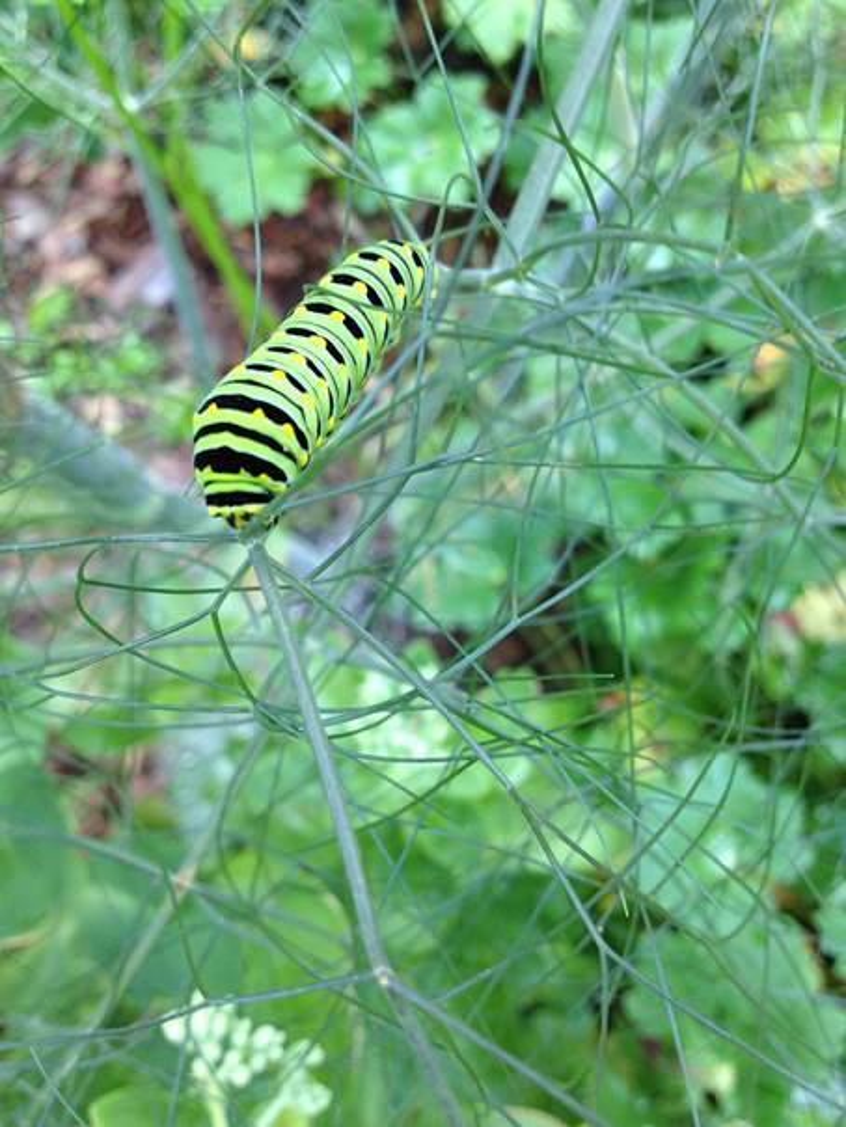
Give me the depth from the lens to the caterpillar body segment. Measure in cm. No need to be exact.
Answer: 24
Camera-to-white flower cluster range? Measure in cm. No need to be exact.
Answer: 35
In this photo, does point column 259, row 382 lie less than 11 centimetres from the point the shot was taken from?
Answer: no
